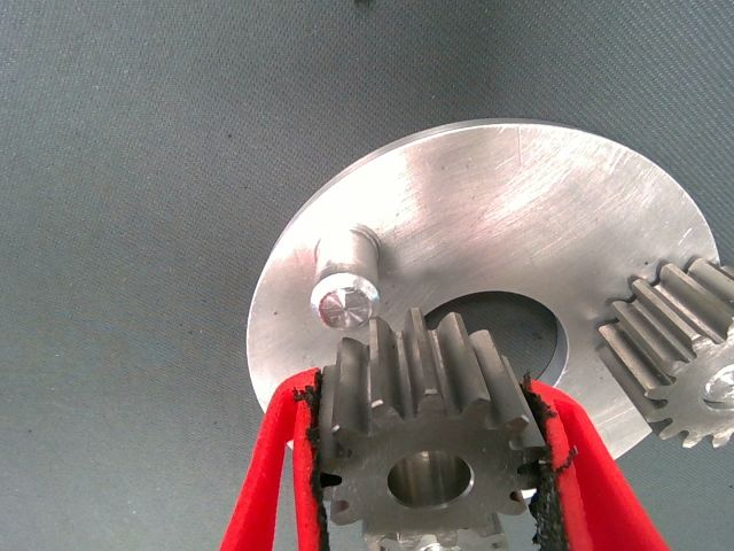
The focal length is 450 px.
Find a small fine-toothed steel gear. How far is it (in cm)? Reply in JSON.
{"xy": [671, 338], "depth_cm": 10.6}
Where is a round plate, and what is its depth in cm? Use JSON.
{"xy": [546, 212], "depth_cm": 11.0}
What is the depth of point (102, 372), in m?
0.14
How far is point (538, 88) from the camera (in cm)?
10.7
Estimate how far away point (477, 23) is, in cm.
9.9
